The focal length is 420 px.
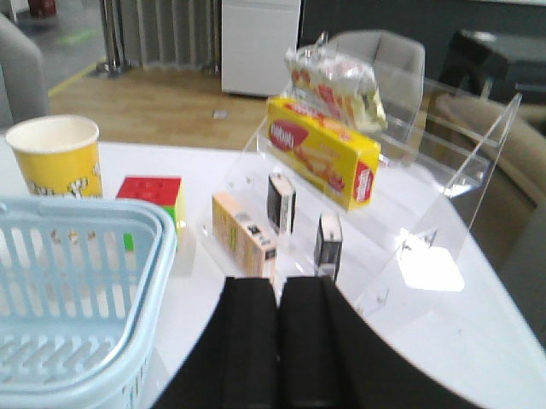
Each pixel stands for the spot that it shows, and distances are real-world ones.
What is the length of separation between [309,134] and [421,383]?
1.580ft

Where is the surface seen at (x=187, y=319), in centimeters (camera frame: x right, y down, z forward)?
(-10.8, 16.3, 54.7)

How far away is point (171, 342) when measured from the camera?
0.516 metres

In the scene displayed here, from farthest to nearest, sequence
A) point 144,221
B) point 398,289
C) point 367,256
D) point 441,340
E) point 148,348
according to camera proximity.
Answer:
point 367,256, point 398,289, point 441,340, point 144,221, point 148,348

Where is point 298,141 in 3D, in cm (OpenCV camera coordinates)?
(3.8, -7.1, 56.8)

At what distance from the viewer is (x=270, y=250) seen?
54.7 centimetres

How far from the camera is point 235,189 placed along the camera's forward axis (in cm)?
66.6

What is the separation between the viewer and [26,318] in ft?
1.646

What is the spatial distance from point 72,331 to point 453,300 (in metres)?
0.513

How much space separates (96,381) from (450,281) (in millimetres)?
540

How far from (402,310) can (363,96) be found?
0.301 m

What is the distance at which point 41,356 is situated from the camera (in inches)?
18.90

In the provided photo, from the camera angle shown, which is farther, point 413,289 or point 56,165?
point 413,289

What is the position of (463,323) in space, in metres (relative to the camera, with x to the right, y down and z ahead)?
(0.263, 0.176, 0.577)

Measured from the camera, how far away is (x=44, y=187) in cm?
58.4

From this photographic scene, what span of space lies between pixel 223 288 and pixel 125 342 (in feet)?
0.742

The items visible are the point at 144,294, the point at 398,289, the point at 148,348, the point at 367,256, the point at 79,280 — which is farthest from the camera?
the point at 367,256

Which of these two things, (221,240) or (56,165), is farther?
(221,240)

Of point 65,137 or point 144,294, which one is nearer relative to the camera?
point 144,294

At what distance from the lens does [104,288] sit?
0.496 meters

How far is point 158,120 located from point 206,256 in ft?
8.361

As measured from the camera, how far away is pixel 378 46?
1571 millimetres

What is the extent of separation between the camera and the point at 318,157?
21.15 inches
